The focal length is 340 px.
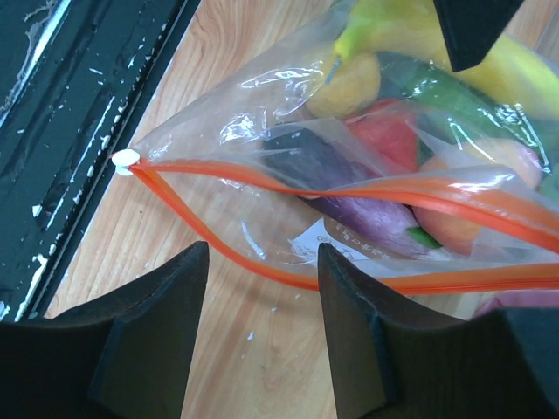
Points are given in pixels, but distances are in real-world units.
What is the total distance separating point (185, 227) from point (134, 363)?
17.9cm

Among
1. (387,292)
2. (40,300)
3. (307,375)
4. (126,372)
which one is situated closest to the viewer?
(126,372)

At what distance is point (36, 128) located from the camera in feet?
0.75

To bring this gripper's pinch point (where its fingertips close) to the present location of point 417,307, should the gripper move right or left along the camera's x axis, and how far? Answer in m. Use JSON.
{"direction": "right", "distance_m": 0.040}

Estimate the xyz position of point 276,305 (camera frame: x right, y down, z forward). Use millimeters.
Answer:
(0, 76, 261)

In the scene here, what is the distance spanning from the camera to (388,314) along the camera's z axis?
0.07m

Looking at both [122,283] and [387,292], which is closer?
[387,292]

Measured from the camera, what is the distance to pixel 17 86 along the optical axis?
224 millimetres

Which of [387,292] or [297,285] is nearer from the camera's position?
[387,292]

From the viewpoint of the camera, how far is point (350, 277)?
104 mm

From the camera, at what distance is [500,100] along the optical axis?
0.709 feet

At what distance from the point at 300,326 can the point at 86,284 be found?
6.21 inches

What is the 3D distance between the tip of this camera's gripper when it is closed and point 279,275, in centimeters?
11.8

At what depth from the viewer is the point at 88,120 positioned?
0.778 ft

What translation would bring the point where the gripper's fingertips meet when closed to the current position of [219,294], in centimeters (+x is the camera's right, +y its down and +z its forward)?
(-3.6, 4.5, 10.2)

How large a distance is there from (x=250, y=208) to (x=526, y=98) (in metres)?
0.20

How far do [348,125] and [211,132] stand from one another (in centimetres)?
9.9

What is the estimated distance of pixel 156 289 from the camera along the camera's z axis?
3.63 inches

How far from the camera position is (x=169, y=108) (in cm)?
25.1

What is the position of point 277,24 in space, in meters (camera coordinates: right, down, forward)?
(0.000, -0.148, 0.273)

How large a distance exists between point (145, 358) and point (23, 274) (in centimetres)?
19.8

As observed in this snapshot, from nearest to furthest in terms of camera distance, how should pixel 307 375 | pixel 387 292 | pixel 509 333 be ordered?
pixel 509 333, pixel 387 292, pixel 307 375

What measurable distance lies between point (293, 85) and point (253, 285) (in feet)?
0.50

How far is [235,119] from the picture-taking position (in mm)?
250

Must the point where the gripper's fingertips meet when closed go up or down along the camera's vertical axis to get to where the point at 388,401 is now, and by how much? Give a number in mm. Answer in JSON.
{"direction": "down", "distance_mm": 19}

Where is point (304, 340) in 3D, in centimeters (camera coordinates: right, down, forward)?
(2.1, 10.4, 26.5)
